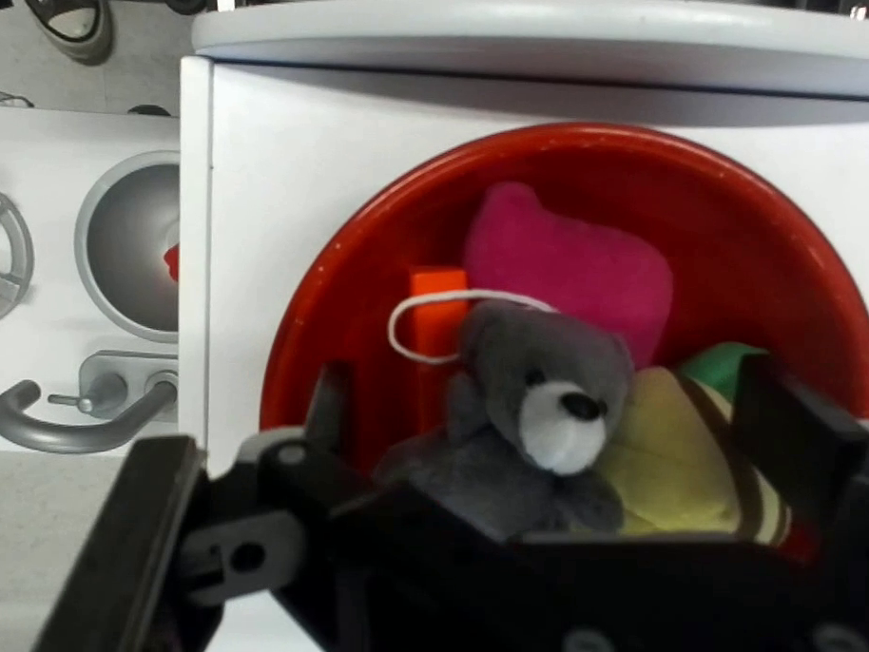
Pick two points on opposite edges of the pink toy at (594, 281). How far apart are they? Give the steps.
Physical size ~ 6.1 cm
Endpoints: (473, 222), (667, 317)
Apparent size = sqrt((667 - 473)**2 + (317 - 222)**2) = 216 px
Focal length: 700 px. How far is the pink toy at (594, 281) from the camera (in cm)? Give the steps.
Distance = focal length * physical size / apparent size = 700 * 6.1 / 216 = 19.8 cm
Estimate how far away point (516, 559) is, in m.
0.083
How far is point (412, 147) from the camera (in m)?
0.219
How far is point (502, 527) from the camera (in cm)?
16.3
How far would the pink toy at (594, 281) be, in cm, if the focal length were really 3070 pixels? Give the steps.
Distance = focal length * physical size / apparent size = 3070 * 6.1 / 216 = 86.7 cm
